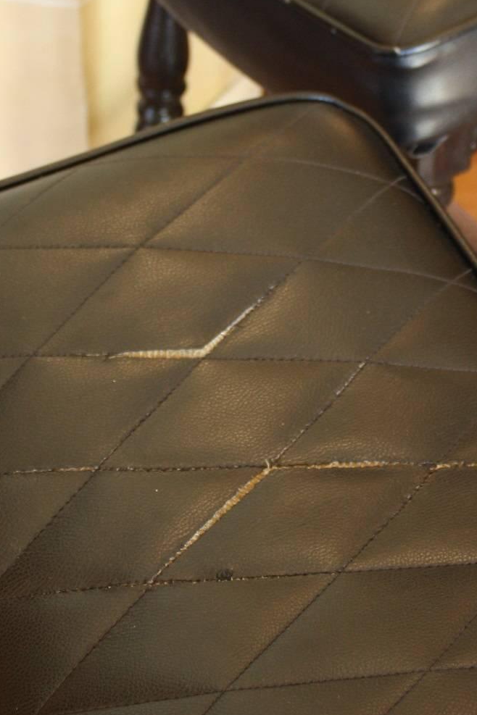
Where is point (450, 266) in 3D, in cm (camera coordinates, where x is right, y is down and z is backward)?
(11, -5, -80)

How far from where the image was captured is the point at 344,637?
63cm

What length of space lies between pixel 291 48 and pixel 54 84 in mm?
632

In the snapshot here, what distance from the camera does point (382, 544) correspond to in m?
0.67

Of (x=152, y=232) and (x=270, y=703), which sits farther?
(x=152, y=232)

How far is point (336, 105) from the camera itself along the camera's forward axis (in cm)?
88

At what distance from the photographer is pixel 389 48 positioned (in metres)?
0.89

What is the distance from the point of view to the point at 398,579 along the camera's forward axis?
65cm

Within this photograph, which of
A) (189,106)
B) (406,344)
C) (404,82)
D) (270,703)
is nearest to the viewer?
(270,703)

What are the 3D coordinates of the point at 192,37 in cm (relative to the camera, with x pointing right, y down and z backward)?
(-5, -34, -167)

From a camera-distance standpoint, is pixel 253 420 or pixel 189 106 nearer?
pixel 253 420

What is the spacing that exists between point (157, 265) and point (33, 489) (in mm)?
144

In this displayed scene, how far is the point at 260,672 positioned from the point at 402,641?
6cm

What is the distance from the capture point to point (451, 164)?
3.32 ft

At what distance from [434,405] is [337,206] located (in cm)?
14

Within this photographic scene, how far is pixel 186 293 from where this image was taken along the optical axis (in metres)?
0.77

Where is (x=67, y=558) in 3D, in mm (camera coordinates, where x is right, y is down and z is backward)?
(-70, 82, -666)

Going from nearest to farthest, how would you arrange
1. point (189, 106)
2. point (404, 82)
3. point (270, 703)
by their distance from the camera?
point (270, 703) → point (404, 82) → point (189, 106)

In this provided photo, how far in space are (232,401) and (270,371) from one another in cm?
3

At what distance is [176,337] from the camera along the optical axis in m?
0.75

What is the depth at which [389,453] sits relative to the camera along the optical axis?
699mm

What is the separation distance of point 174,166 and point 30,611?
0.91ft

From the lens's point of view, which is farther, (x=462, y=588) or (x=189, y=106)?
(x=189, y=106)
